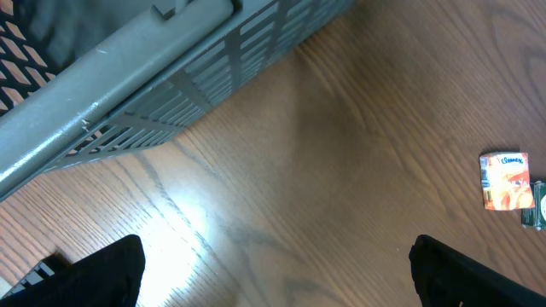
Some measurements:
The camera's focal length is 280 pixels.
Prompt: To line the hand up with the grey basket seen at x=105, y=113, how far left or right, and how far up or down? Answer in a sentence.
Response: Slide 7.2 centimetres left and 3.6 centimetres up.

Prompt: how far r the fingers from the green packet seen at x=533, y=216
Tell me briefly.
Response: Estimated at 44.7 centimetres.

Prompt: How far does the TCP still need to travel forward to reach the level of the orange packet seen at x=505, y=165? Tell me briefly.
Response: Around 24.2 centimetres to go.

Prompt: Which way should the end effector shift to line up with the orange packet seen at x=505, y=165, left or right? Tell me briefly.
Response: The orange packet seen at x=505, y=165? right.

Prompt: Along the approach axis, how far is the grey basket ahead of the jaws? Tell me briefly.
Response: 4.2 centimetres along the approach axis.

